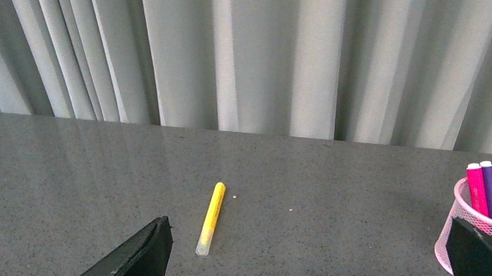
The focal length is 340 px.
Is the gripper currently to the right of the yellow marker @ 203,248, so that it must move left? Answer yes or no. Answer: yes
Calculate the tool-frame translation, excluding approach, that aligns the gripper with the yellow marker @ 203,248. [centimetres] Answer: left 9.6 cm, down 23.3 cm
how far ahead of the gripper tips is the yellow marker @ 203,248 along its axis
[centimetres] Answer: 23.0 cm
